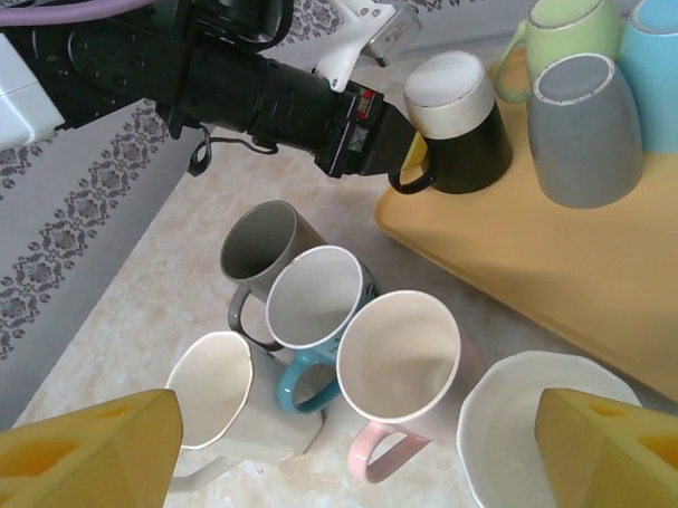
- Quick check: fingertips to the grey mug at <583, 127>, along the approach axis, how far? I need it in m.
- 0.238 meters
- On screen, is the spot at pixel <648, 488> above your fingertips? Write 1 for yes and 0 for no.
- 0
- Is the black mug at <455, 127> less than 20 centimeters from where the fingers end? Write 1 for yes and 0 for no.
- 0
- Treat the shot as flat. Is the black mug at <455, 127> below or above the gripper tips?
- above
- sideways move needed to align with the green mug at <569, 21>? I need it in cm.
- 16.5 centimeters right
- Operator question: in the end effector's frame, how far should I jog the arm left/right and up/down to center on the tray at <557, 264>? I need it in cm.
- 16.0 centimeters right / 9.2 centimeters down
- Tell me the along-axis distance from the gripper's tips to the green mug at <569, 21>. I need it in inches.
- 12.1 inches
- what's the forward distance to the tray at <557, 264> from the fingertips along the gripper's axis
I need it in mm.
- 237 millimeters
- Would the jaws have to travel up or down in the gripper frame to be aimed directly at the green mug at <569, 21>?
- up
